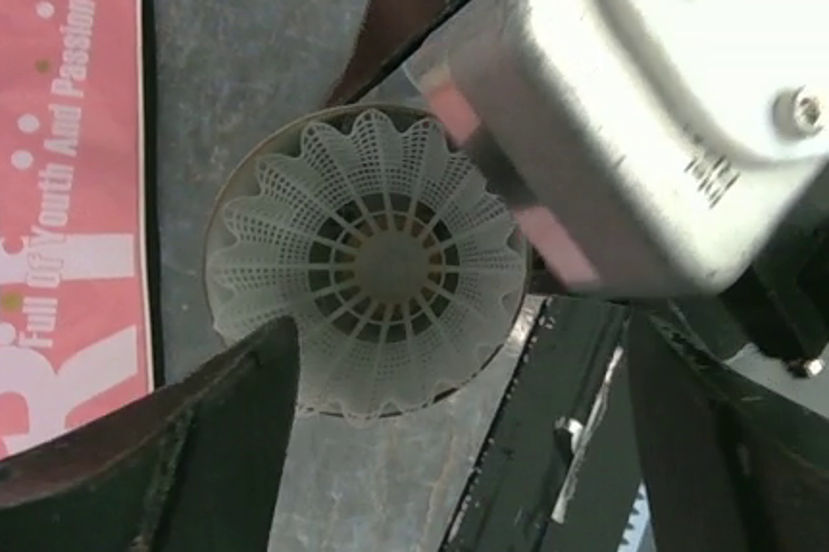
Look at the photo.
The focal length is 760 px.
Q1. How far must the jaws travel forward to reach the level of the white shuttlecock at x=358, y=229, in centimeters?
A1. 3.2 cm along the approach axis.

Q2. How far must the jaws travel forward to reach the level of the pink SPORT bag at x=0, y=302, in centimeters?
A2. 17.2 cm along the approach axis.

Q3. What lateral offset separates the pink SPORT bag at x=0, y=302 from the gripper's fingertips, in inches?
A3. 10.9 in left, approximately.

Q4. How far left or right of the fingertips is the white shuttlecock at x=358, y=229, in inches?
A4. It comes to 1.0 in left.

